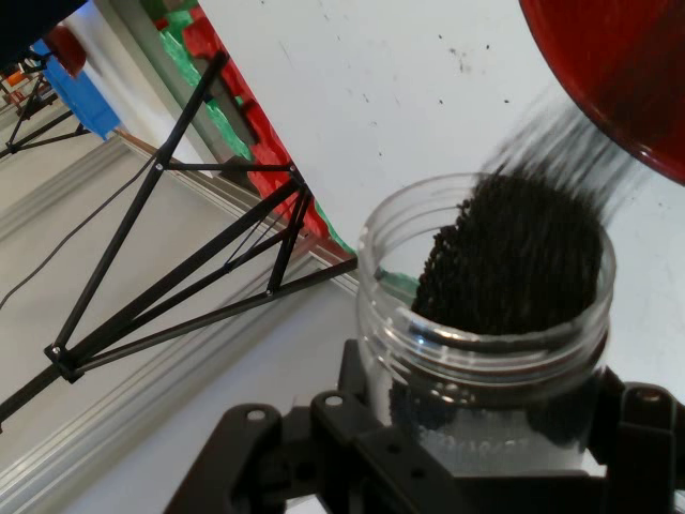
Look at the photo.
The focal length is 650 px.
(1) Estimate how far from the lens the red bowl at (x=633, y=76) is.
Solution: I'd estimate 24.1 cm.
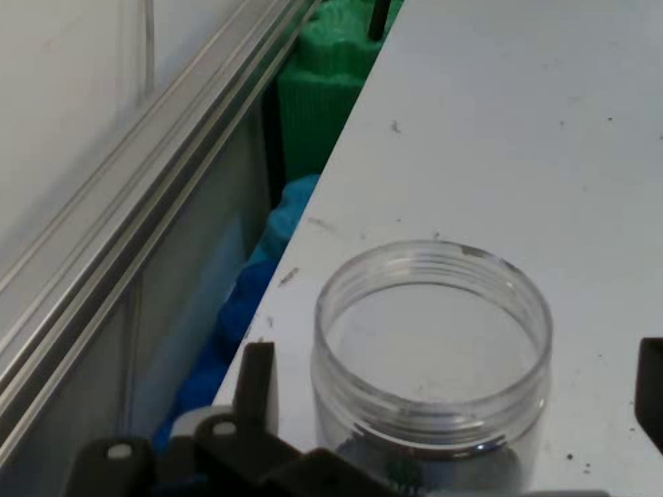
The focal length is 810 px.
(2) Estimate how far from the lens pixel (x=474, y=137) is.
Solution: I'd estimate 60.2 cm.
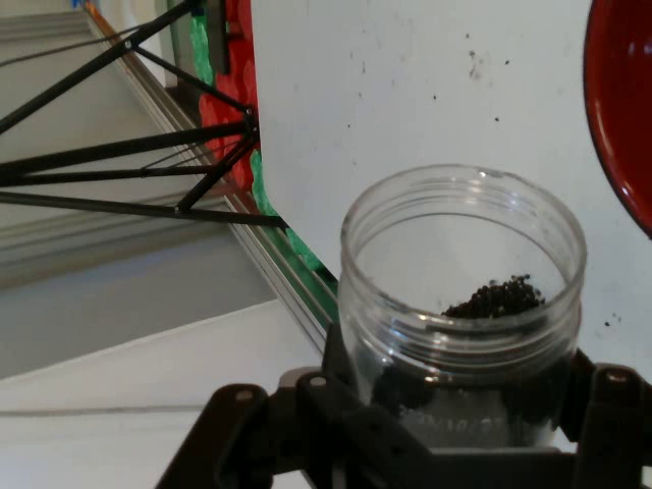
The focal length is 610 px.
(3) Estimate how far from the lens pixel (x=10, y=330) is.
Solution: I'd estimate 92.5 cm.
